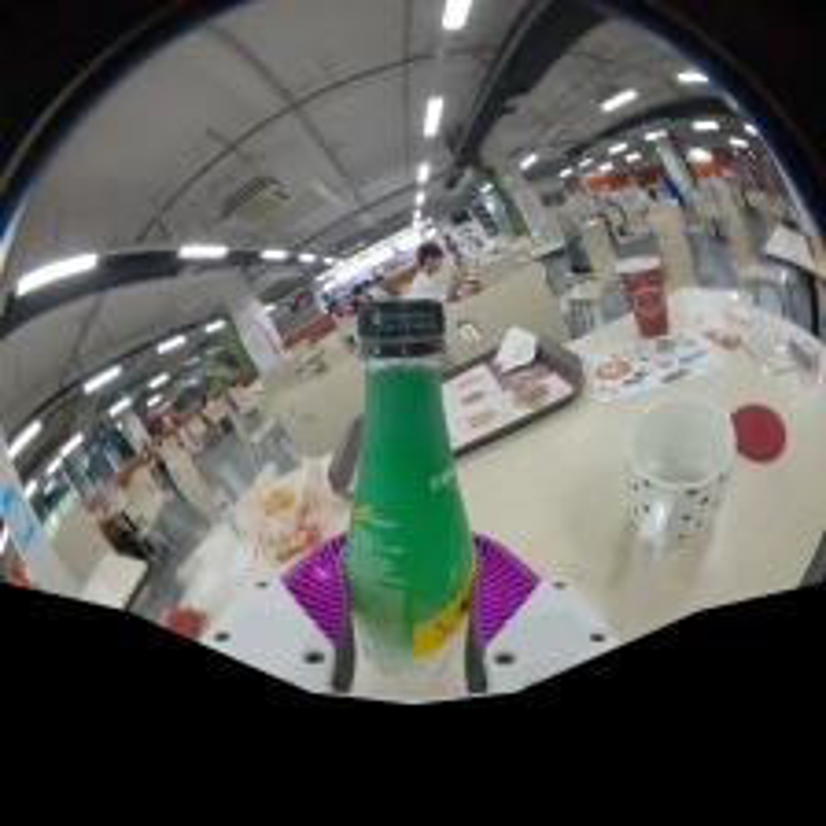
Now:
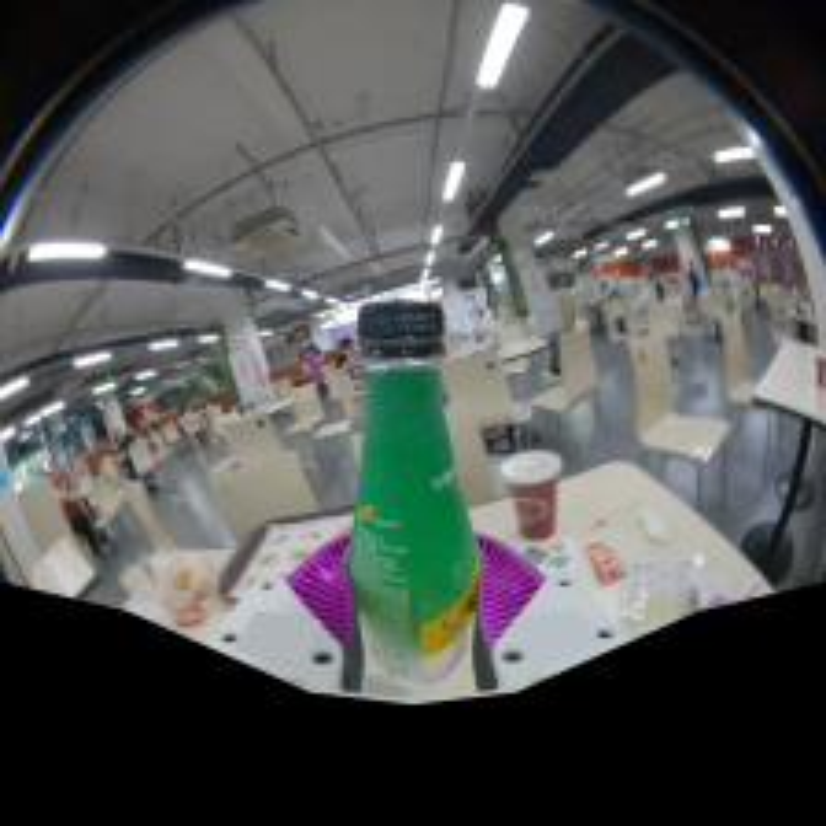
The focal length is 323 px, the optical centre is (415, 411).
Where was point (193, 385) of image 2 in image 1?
[207, 379]
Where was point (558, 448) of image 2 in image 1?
hidden
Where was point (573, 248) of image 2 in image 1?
[558, 168]
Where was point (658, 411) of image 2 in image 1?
[688, 284]
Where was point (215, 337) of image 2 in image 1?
[221, 323]
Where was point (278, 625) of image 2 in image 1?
on the gripper
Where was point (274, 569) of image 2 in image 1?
hidden
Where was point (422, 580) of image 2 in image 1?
moved
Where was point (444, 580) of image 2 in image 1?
moved
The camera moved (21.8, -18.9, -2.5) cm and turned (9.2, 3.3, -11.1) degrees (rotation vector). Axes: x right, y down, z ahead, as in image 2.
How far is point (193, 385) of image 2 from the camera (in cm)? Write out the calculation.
Same point in image 1: (207, 379)
Lens distortion: too large to triangulate
Depth ≈ 661.9 cm
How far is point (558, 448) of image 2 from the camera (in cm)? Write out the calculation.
Same point in image 1: hidden, so can't triangulate
Depth ≈ 234.8 cm
